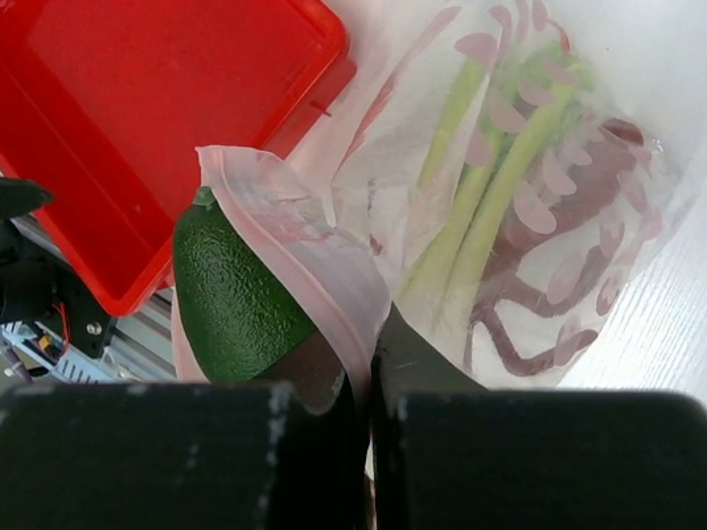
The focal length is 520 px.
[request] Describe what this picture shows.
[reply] A black gripper is at a clear plastic bag with pink markings, with an avocado at its opening, pale green stalks and a reddish-brown item seen through the plastic, and a red tray nearby.
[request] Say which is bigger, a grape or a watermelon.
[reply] A watermelon
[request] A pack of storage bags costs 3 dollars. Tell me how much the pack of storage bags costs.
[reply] The pack of storage bags costs 3 dollars.
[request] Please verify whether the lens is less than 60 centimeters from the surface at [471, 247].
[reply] yes
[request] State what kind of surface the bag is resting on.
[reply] The bag is resting on a white surface.
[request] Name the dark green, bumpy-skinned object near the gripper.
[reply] An avocado
